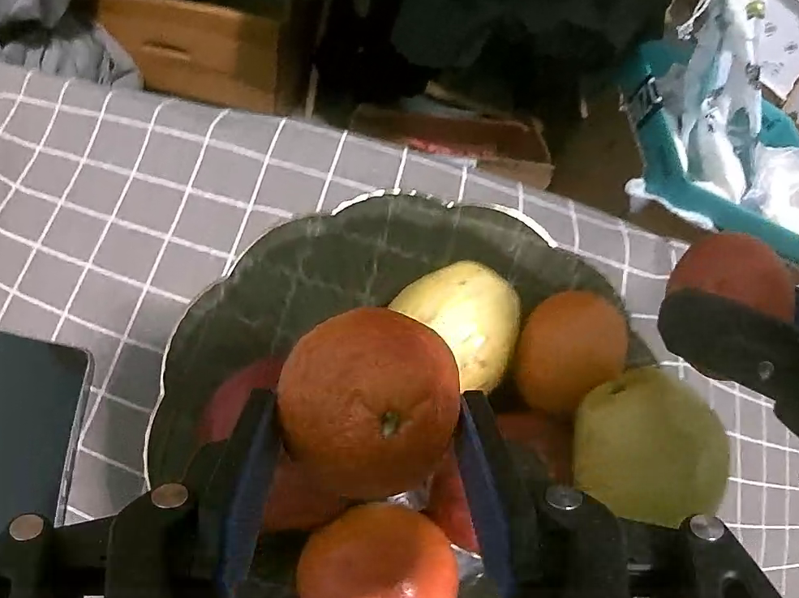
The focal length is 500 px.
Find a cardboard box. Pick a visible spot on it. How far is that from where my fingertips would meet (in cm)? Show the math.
Where the fingertips would meet: pixel (362, 402), depth ≈ 13.1 cm
Cardboard box: pixel (495, 141), depth ≈ 71.6 cm
Ahead = object depth - fingertip depth = 71.6 - 13.1 = 58.5 cm
Right of the fingertips ≈ 20.0 cm
Down from the fingertips ≈ -23.4 cm
Straight-line distance = √(ahead² + right² + down²) = √(58.5² + 20.0² + (-23.4)²) = 66.1 cm
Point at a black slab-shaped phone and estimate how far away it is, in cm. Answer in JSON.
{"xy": [12, 441], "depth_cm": 19.5}
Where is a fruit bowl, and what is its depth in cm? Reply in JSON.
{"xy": [315, 269], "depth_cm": 27.8}
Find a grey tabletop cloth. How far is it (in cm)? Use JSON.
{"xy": [75, 214], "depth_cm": 26.8}
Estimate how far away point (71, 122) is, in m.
0.286
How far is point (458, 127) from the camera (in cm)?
71.5
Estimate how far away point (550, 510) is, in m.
0.073
